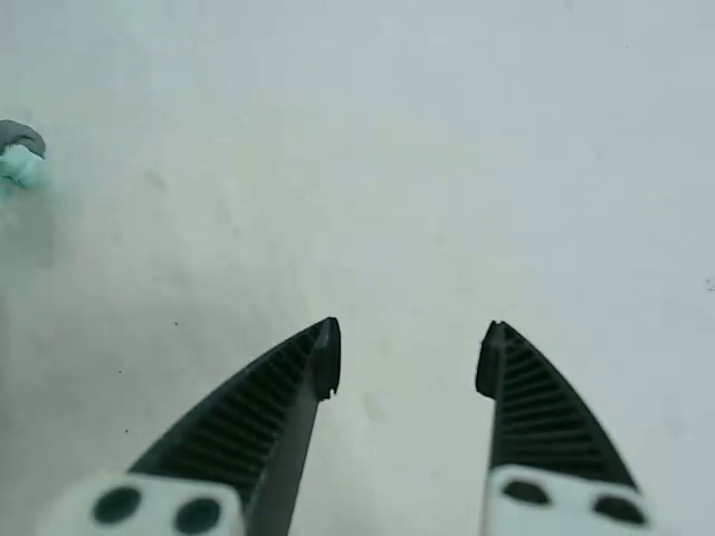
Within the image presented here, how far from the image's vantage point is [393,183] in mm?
247

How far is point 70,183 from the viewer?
9.40 inches

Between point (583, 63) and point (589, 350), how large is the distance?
146 mm

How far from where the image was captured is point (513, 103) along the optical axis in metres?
0.256

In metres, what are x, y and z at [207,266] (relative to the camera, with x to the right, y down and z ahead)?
(-0.076, -0.001, 0.237)

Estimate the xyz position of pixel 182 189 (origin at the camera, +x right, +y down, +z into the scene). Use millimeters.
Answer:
(-89, -38, 241)

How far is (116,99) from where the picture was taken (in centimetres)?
24.5

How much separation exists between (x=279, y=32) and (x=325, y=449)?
0.666 feet

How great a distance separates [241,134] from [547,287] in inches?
6.55

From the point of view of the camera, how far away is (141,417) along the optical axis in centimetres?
22.7

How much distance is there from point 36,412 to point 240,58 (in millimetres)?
190

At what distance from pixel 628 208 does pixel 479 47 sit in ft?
0.362

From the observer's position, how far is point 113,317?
232 millimetres

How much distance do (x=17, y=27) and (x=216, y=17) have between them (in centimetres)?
9.8

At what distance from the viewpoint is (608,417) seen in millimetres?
237

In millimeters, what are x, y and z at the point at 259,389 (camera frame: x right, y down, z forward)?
(-23, 25, 105)

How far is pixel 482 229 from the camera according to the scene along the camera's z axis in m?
0.247

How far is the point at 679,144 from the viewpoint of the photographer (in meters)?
0.259
